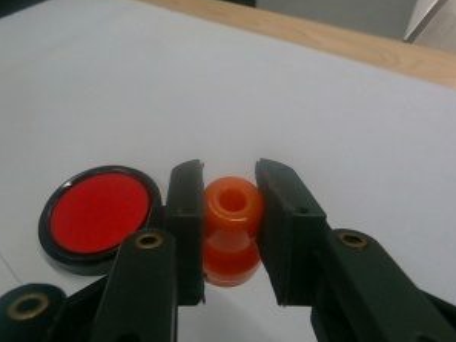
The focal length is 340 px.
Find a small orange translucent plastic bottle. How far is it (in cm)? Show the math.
Position in the image: (234, 198)
Endpoints: (232, 286), (234, 177)
Size in the image = sqrt((234 - 232)**2 + (286 - 177)**2) = 109 px
True size ~ 3.1 cm
Depth = focal length * true size / size in the image = 340 * 3.1 / 109 = 9.7 cm
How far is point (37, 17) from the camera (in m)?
0.435
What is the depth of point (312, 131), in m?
0.234
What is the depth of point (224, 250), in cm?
9.3
